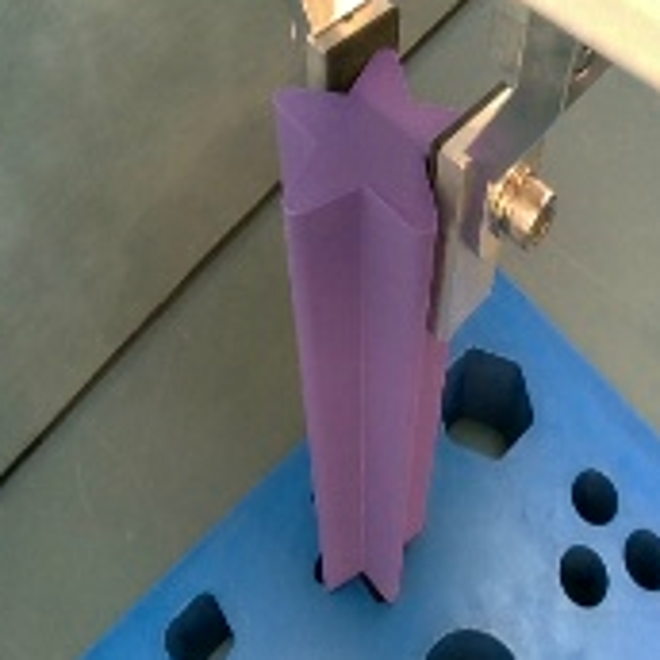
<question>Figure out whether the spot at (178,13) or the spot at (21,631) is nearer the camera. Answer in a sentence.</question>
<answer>I'd say the spot at (21,631).</answer>
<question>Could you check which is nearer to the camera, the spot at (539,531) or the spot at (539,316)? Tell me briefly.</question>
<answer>Going with the spot at (539,531).</answer>
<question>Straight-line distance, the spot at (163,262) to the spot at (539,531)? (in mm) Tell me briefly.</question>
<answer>Around 235 millimeters, point to point.</answer>
